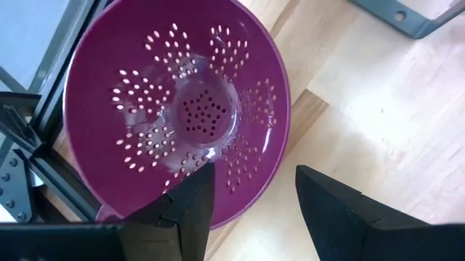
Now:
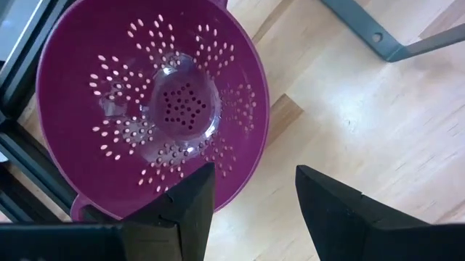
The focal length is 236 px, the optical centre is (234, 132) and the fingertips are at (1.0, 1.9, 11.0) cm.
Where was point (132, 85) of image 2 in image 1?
[153, 98]
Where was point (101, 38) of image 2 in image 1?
[119, 53]
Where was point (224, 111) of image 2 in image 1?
[245, 112]
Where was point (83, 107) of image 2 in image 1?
[107, 122]
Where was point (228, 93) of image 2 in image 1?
[247, 94]
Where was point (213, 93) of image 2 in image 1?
[232, 97]
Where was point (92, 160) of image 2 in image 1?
[116, 172]
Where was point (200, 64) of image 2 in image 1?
[216, 69]
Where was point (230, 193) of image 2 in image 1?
[253, 195]
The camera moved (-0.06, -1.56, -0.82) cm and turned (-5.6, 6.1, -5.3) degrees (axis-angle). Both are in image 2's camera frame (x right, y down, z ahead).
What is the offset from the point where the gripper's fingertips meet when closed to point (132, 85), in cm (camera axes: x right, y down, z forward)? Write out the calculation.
Match in image 1: (153, 98)
Lens distortion: small
Corrected for the turn = (153, 98) rotated by (5.6, -6.1, 5.3) degrees = (127, 63)
Disparity in y = 63 − 85 = -22 px
Pixels from centre = 63 − 132 = -69 px
Depth = (focal length × move down − pixels from centre × move ahead) / disparity = (236 × (-1.56) − (-69) × (-0.82)) / (-22) = (-368.16 − 56.58) / (-22) = -424.74 / (-22) = 19.3 cm
Right of the camera = (x − centre x) × depth / focal length = (132 − 234) × 19.3 / 236 = -8.3 cm
Down from the camera = (y − centre y) × depth / focal length = (85 − 132) × 19.3 / 236 = -3.8 cm
From the fingertips = (right, down, depth) − fingertips = (-8.3, -3.8, 19.3) − (1.0, 1.9, 11.0) = (-9.3, -5.7, 8.3) cm
Would the fingertips close on that exact spot? no
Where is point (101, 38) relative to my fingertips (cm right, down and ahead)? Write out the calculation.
Match in image 1: (119, 53)
Lens distortion: small
Corrected for the turn = (119, 53) rotated by (5.6, -6.1, 5.3) degrees = (90, 8)
Disparity in y = 8 − 38 = -30 px
Pixels from centre = 8 − 132 = -124 px
Depth = (focal length × move down − pixels from centre × move ahead) / disparity = (236 × (-1.56) − (-124) × (-0.82)) / (-30) = (-368.16 − 101.68) / (-30) = -469.84 / (-30) = 15.7 cm
Right of the camera ≈ -9.0 cm
Down from the camera ≈ -6.4 cm
From the fingertips = (right, down, depth) − fingertips = (-9.0, -6.4, 15.7) − (1.0, 1.9, 11.0) = (-10.0, -8.3, 4.7) cm
Would the fingertips close on that exact spot? no
